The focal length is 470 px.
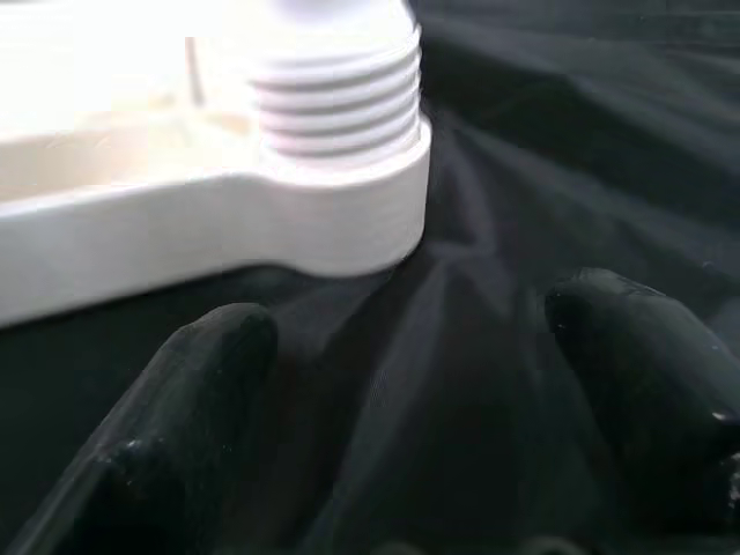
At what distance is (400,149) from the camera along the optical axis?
12.5 cm

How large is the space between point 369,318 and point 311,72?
65 mm

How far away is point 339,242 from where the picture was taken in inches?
5.47

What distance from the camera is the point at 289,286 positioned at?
5.75 inches

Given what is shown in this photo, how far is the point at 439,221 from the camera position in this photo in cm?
17.1

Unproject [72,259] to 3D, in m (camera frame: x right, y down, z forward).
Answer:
(-0.079, -0.003, 0.123)

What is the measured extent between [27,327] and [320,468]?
0.096m

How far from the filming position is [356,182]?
12.3 centimetres

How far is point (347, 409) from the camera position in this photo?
0.373 ft

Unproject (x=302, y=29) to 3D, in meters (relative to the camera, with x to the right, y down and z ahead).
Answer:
(-0.015, -0.053, 0.103)

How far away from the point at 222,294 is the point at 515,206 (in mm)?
108

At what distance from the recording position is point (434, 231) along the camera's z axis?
16.6 cm

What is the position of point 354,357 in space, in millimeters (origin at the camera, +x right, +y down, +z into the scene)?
(-5, 23, 124)

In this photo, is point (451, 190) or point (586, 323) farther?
point (451, 190)

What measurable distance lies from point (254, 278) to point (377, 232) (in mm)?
43

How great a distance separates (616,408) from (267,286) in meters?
0.104

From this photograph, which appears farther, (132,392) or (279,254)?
(279,254)

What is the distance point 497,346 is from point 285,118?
0.080 m

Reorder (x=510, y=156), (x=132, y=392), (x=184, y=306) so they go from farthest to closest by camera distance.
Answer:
(x=510, y=156)
(x=184, y=306)
(x=132, y=392)

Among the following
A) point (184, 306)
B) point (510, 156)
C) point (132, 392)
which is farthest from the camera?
point (510, 156)

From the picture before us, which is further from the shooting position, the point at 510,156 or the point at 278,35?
the point at 510,156

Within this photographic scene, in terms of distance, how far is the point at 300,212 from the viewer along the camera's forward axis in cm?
13.0

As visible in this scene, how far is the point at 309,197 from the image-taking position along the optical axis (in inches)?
4.92
